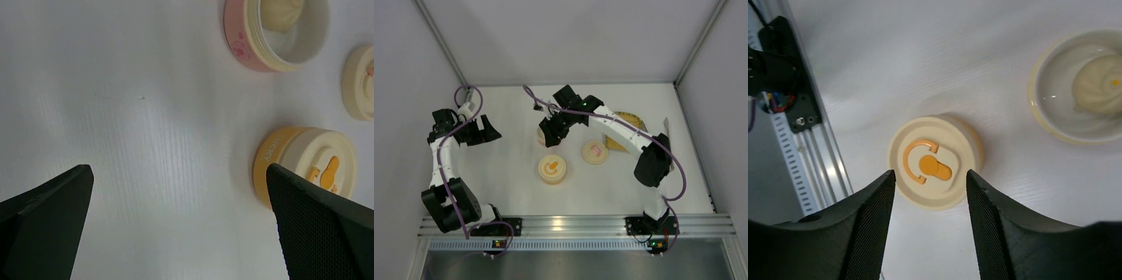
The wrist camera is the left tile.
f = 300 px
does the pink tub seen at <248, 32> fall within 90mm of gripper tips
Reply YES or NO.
NO
